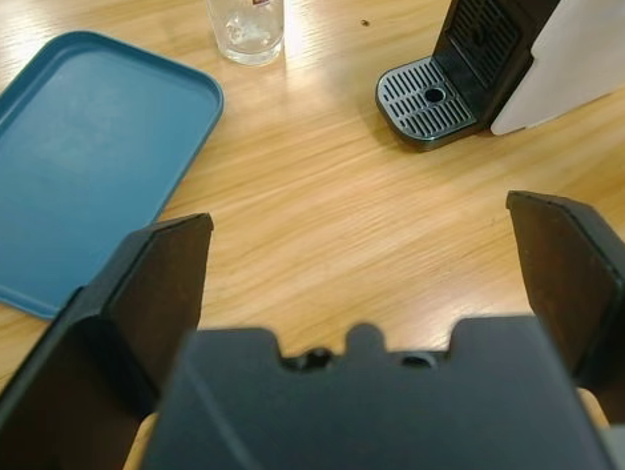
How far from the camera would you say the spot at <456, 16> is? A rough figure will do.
Around 0.32 m
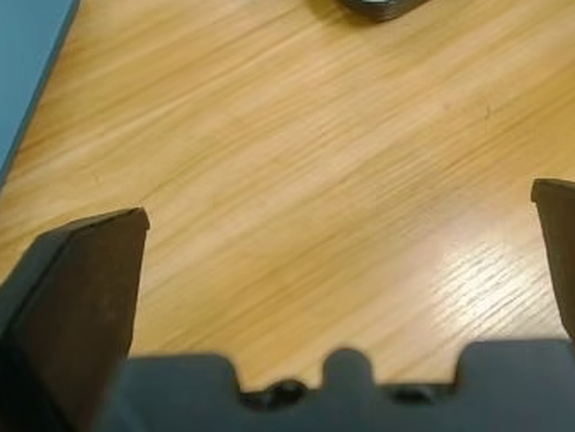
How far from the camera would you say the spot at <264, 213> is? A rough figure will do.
Around 0.30 m
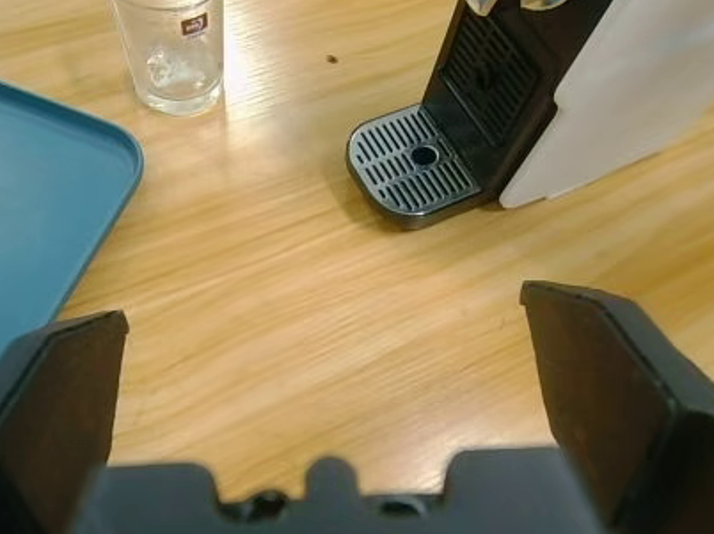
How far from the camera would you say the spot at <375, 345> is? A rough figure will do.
Around 0.34 m
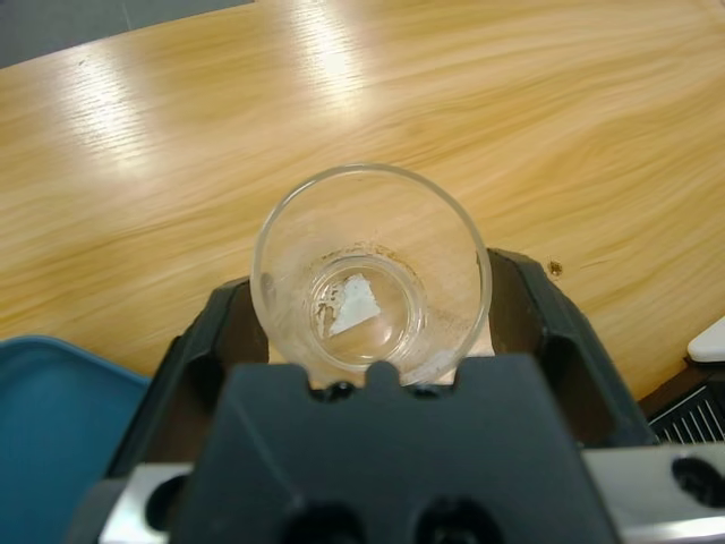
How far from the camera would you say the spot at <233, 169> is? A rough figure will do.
Around 0.19 m
